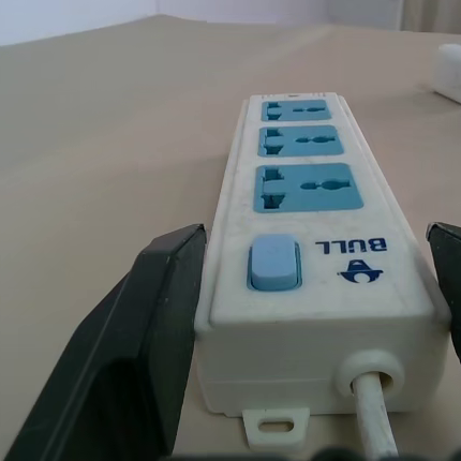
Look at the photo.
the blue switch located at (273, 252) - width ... 0.5 inches.
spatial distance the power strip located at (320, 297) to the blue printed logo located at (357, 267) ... 0.5 inches.
